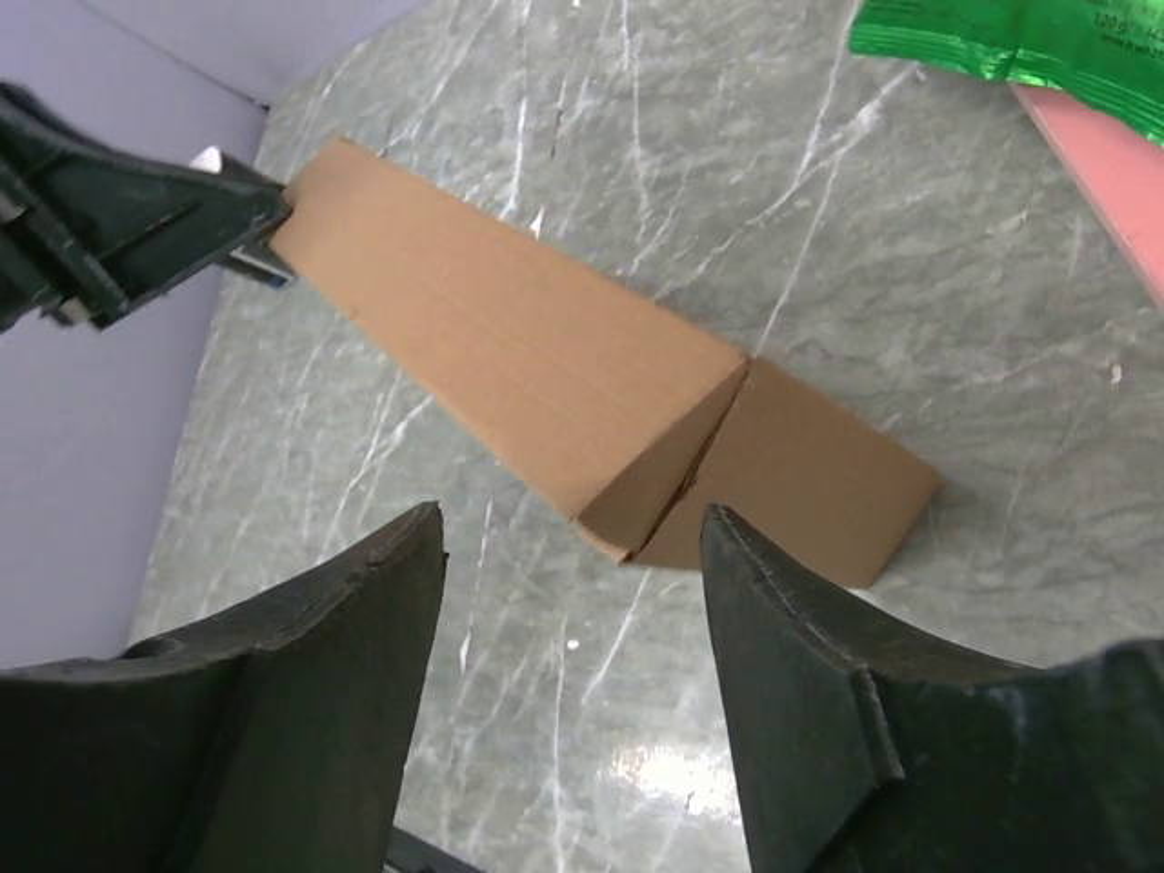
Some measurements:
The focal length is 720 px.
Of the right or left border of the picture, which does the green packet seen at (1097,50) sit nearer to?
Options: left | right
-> right
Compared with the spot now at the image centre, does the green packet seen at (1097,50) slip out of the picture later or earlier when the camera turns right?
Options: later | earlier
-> later
